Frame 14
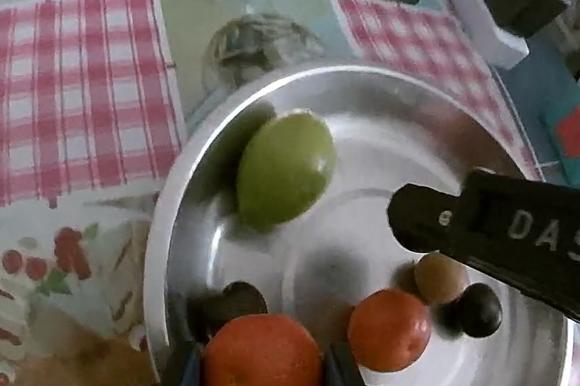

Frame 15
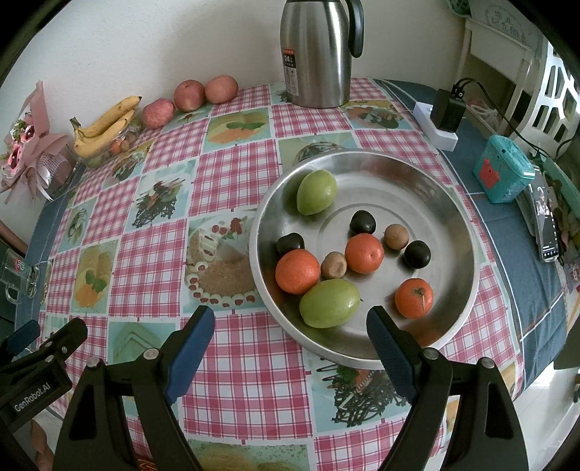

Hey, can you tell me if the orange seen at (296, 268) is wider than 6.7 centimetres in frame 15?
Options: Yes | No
No
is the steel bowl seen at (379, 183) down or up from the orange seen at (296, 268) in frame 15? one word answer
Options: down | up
up
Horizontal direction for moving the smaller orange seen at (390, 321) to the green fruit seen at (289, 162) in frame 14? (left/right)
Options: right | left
left
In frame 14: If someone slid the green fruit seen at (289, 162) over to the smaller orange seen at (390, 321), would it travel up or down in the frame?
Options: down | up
down
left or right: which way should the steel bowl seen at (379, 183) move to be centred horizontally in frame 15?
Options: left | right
left
